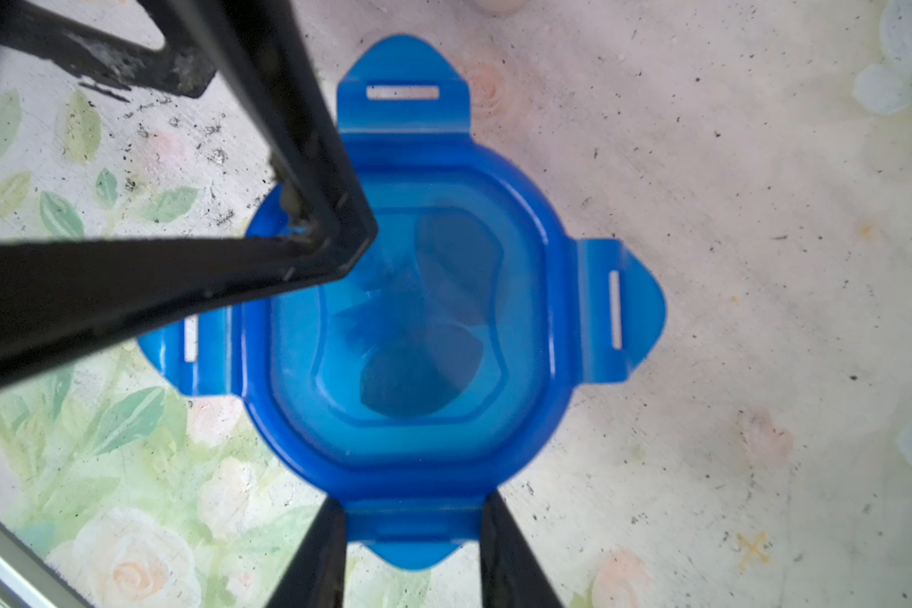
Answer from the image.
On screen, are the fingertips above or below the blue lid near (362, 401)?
Below
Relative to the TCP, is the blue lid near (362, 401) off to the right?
No
